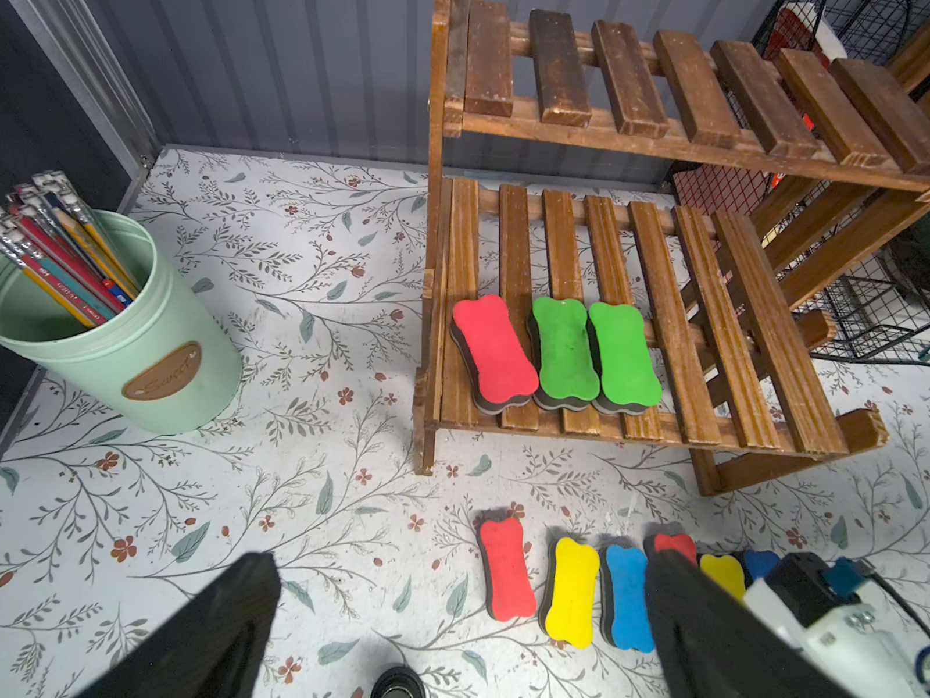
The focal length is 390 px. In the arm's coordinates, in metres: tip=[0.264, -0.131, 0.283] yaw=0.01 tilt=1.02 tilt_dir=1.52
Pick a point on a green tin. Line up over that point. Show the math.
Green tin: at (97, 362)
Spot straight below the gripper: (421, 592)
Offset right in the image ≈ -0.222 m
Offset up in the image ≈ 0.119 m
Image right, in the arm's axes = (cos(yaw), sin(yaw)) = (cos(0.01), sin(0.01)) = (1.000, 0.010)
Image up, in the arm's axes = (-sin(yaw), cos(yaw)) = (-0.010, 1.000)
Move = offset right * image right + offset up * image up = -0.222 * (1.000, 0.010) + 0.119 * (-0.010, 1.000) = (-0.223, 0.117) m
Target = tip + move = (0.264, -0.131) + (-0.223, 0.117) = (0.041, -0.014) m
Distance to move = sqrt((-0.223)^2 + 0.117^2) = 0.252 m
Lined up to begin with (within 0.02 m)? 0.252 >= 0.02, so no
